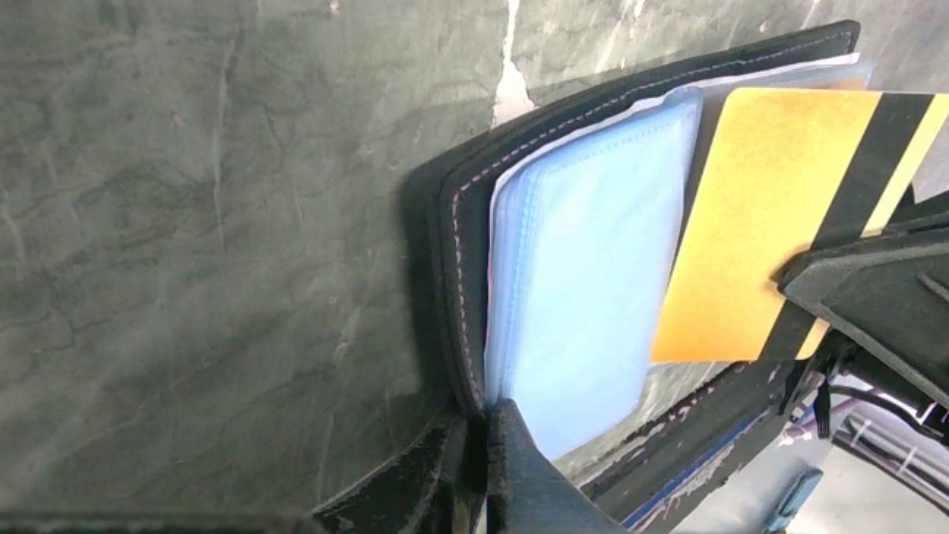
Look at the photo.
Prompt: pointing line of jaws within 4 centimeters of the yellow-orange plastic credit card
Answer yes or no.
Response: no

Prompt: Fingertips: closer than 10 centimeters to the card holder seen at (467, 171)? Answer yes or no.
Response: yes

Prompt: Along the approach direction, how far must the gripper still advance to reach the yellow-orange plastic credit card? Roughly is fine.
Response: roughly 5 centimeters

